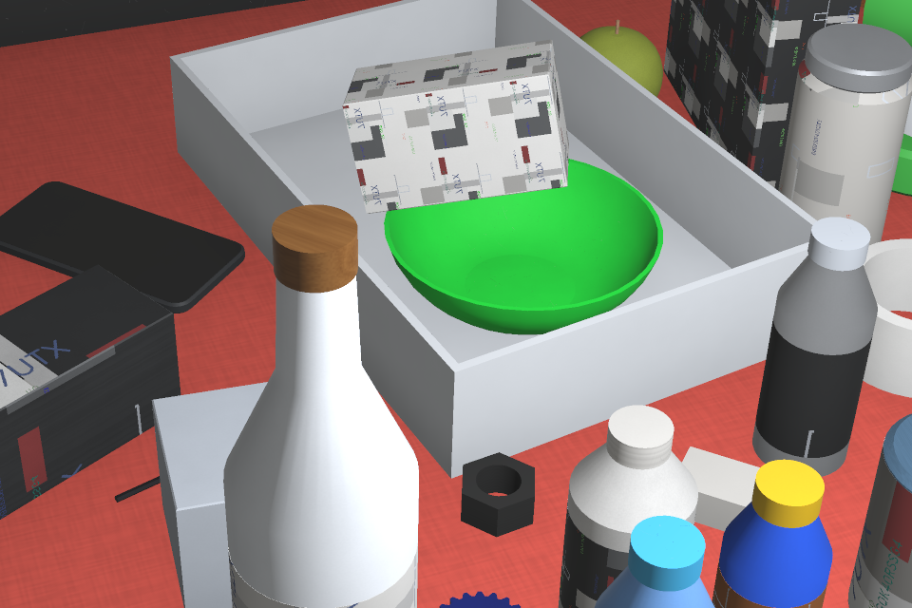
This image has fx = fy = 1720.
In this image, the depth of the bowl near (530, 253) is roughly 110.3 cm.
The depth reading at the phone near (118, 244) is 109.6 cm.
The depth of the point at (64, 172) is 117.7 cm.
